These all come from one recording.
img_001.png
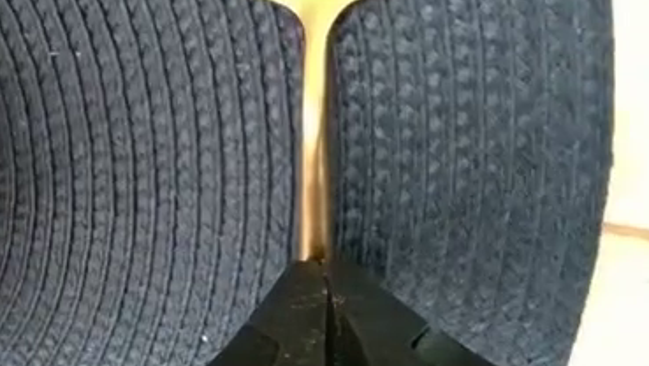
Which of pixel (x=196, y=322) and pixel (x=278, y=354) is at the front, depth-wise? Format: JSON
{"result": "pixel (x=278, y=354)"}
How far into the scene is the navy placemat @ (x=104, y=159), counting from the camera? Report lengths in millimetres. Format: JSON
{"result_mm": 122}
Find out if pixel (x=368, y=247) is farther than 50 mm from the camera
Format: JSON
{"result": true}
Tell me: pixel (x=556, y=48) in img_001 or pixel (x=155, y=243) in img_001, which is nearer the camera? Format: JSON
{"result": "pixel (x=556, y=48) in img_001"}
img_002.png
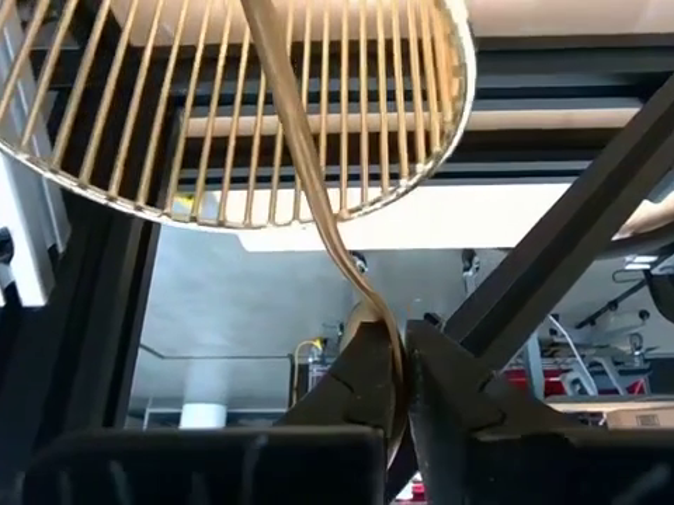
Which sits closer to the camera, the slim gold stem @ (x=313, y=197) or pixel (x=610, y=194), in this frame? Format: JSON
{"result": "slim gold stem @ (x=313, y=197)"}
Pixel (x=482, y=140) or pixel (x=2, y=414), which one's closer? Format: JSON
{"result": "pixel (x=2, y=414)"}
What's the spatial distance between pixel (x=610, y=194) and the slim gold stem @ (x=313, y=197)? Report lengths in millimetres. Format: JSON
{"result_mm": 108}
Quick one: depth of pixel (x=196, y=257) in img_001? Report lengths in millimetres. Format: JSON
{"result_mm": 122}
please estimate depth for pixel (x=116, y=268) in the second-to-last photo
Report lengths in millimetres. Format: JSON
{"result_mm": 127}
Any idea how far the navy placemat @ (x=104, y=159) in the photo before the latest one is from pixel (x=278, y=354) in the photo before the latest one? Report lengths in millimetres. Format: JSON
{"result_mm": 75}
